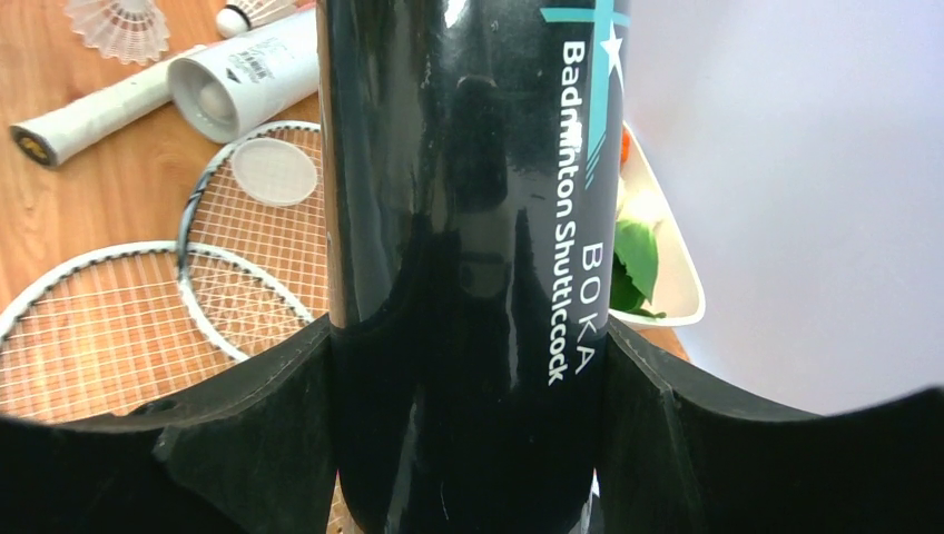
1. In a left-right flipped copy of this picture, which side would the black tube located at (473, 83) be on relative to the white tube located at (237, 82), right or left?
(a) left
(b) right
a
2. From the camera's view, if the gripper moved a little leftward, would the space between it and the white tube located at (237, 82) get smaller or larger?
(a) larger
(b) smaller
b
